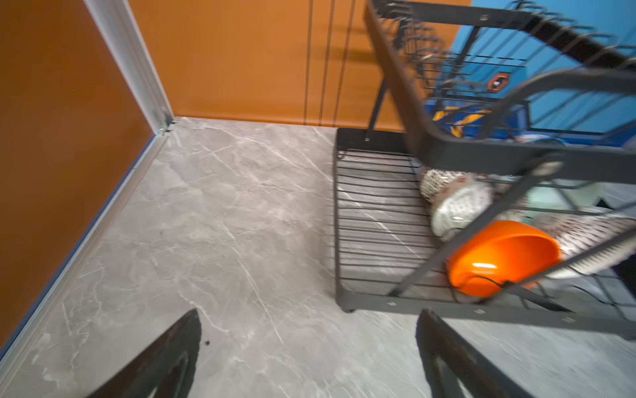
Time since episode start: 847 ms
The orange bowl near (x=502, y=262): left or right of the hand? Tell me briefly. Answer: I'd say right.
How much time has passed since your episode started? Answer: 847 ms have passed since the episode started.
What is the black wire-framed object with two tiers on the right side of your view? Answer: It is a dish rack.
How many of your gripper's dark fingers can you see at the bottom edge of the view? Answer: Two gripper fingers are visible.
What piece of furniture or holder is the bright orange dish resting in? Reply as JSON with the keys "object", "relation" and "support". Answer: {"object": "orange bowl", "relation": "in", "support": "black dish rack"}
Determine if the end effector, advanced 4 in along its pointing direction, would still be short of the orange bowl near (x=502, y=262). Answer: yes
